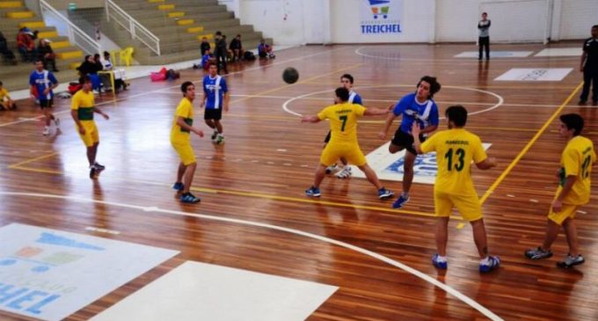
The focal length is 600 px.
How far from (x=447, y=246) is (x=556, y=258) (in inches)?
44.7

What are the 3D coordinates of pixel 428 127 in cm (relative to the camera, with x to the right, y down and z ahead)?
(165, -41, 755)

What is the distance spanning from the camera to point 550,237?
6125mm

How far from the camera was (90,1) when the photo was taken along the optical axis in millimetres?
27953

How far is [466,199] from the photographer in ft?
19.0

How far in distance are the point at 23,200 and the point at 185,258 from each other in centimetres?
374

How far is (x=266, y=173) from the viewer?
9.98 meters

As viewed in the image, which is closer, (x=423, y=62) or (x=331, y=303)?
(x=331, y=303)

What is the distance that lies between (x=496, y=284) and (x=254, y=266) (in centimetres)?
249

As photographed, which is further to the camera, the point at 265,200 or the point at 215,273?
the point at 265,200

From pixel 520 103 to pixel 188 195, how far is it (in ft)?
31.6

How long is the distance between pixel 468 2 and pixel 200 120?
65.8 feet

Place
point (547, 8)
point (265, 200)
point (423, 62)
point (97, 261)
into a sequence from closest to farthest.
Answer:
point (97, 261)
point (265, 200)
point (423, 62)
point (547, 8)

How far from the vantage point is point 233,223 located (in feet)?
25.5

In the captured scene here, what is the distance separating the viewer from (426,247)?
6.77 metres

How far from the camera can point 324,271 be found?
628 centimetres

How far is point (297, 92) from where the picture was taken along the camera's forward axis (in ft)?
59.6

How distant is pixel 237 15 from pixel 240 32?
201 centimetres

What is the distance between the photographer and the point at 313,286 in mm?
5957

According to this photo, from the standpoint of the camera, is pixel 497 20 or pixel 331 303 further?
pixel 497 20

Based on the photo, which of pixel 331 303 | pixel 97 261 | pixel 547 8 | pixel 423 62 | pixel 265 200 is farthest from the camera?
pixel 547 8

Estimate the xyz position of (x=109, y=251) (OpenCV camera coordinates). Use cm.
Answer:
(-223, 107, 702)

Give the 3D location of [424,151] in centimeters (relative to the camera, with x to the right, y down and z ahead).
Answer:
(124, -9, 589)
